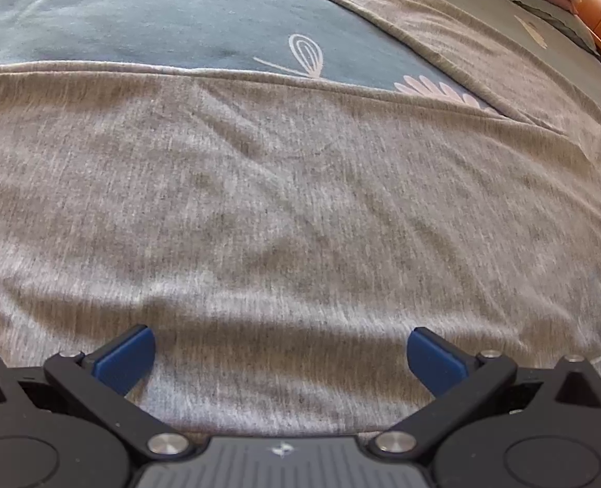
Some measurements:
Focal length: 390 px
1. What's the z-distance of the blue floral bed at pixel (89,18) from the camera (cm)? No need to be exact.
23 cm
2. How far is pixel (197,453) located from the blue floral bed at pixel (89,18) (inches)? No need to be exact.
12 in
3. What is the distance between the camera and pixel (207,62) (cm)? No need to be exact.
23 cm
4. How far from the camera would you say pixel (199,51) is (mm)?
235 mm
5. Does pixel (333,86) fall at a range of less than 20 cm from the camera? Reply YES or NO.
NO
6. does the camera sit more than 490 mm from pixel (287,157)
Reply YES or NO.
NO
